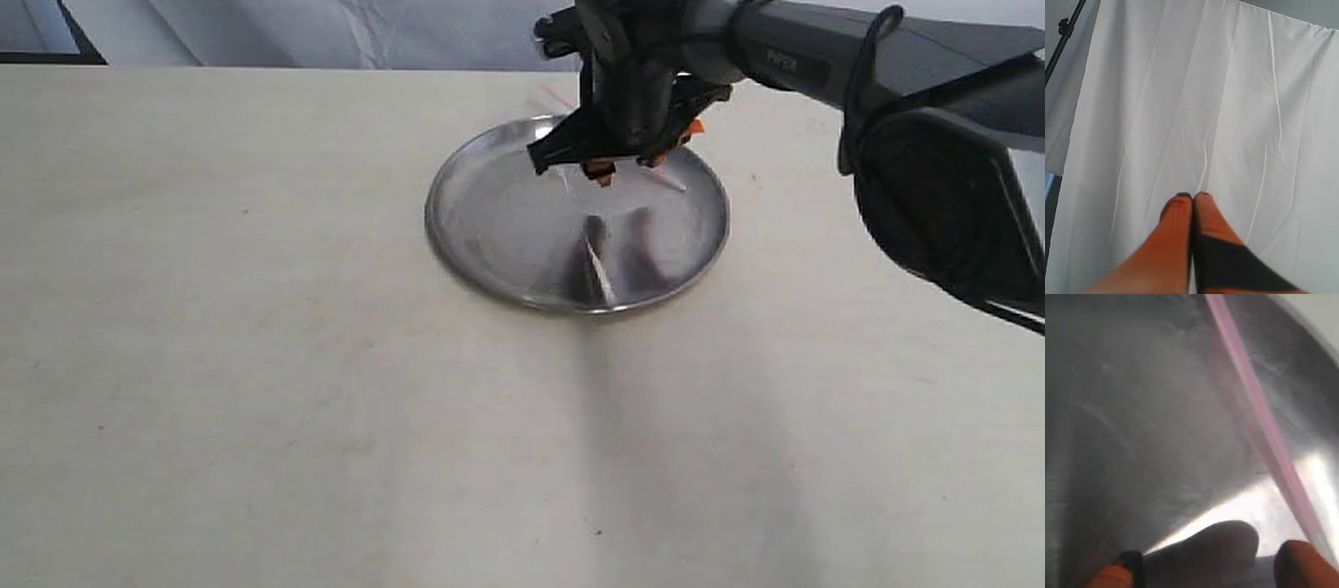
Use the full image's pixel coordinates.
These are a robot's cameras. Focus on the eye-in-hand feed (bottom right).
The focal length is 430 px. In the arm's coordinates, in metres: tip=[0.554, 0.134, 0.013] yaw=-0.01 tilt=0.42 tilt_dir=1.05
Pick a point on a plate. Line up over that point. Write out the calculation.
Plate: at (1065, 405)
Where the gripper would land: (1189, 556)
Gap right in the image ≈ -0.043 m
Gap up in the image ≈ 0.052 m
Image right, in the arm's axes = (cos(yaw), sin(yaw)) = (cos(-0.01), sin(-0.01)) = (1.000, -0.010)
Image up, in the arm's axes = (-sin(yaw), cos(yaw)) = (0.010, 1.000)
Move = gap right · image right + gap up · image up = -0.043 · (1.000, -0.010) + 0.052 · (0.010, 1.000) = (-0.042, 0.052) m
New position = tip + move = (0.554, 0.134) + (-0.042, 0.052) = (0.512, 0.186) m
Distance to move = √((-0.042)² + 0.052²) = 0.067 m
Lined up before the move (within 0.02 m)? 0.067 ≥ 0.02, so no
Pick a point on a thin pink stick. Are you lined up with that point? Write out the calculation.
Thin pink stick: at (1252, 397)
Where the gripper would land: (1189, 556)
Gap right in the image ≈ 0.023 m
Gap up in the image ≈ 0.058 m
Image right, in the arm's axes = (cos(yaw), sin(yaw)) = (cos(-0.01), sin(-0.01)) = (1.000, -0.010)
Image up, in the arm's axes = (-sin(yaw), cos(yaw)) = (0.010, 1.000)
Move = gap right · image right + gap up · image up = 0.023 · (1.000, -0.010) + 0.058 · (0.010, 1.000) = (0.024, 0.058) m
New position = tip + move = (0.554, 0.134) + (0.024, 0.058) = (0.578, 0.192) m
Distance to move = √(0.024² + 0.058²) = 0.063 m
Lined up (within 0.02 m)? 0.063 ≥ 0.02, so no
